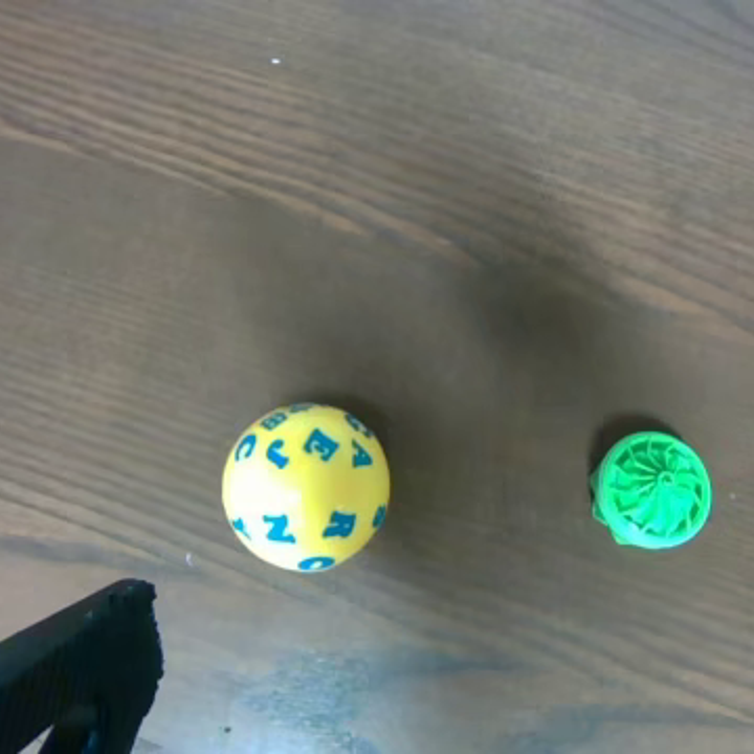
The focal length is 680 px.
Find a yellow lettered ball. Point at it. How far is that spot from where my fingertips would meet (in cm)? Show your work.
Where the fingertips would meet: at (466, 619), depth ≈ 9.5 cm
Yellow lettered ball: at (308, 472), depth ≈ 24.9 cm
Forward = object depth - fingertip depth = 24.9 - 9.5 = 15.4 cm
Right of the fingertips ≈ -5.9 cm
Down from the fingertips ≈ 0.1 cm
Distance = √(forward² + right² + down²) = √(15.4² + (-5.9)² + 0.1²) = 16.5 cm
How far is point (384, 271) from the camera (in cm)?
35.0
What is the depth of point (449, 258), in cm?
35.7
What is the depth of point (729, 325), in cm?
36.3
